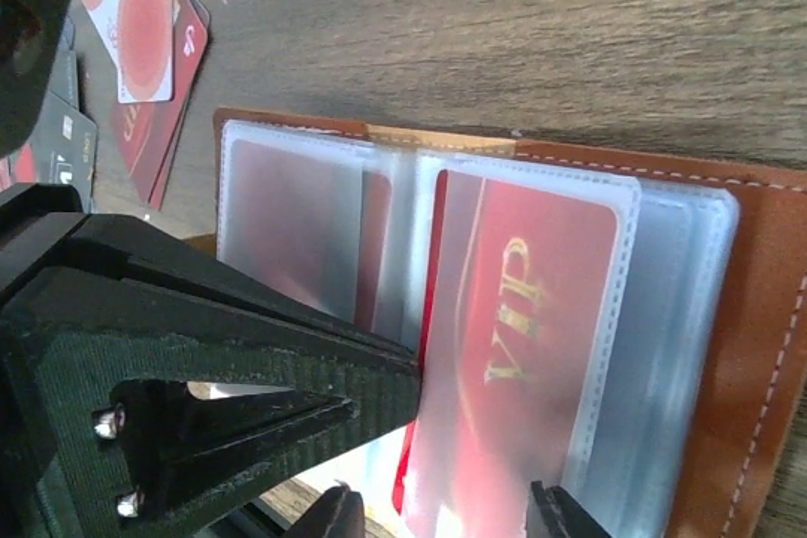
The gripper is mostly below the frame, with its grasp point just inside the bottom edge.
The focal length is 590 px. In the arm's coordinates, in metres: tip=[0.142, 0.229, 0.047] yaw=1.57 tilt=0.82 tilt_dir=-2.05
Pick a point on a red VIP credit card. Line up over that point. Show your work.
Red VIP credit card: at (525, 254)
Where the gripper would land: (515, 487)
Gap right in the image ≈ 0.001 m
Gap up in the image ≈ 0.044 m
Image right, in the arm's axes = (cos(yaw), sin(yaw)) = (cos(1.57), sin(1.57)) = (0.001, 1.000)
Image up, in the arm's axes = (-sin(yaw), cos(yaw)) = (-1.000, 0.001)
Move = gap right × image right + gap up × image up = 0.001 × (0.001, 1.000) + 0.044 × (-1.000, 0.001) = (-0.044, 0.001) m
Target = tip + move = (0.142, 0.229) + (-0.044, 0.001) = (0.098, 0.230) m
Length of the move = √((-0.044)² + 0.001²) = 0.044 m
Lined up before the move (within 0.02 m)? 0.044 ≥ 0.02, so no
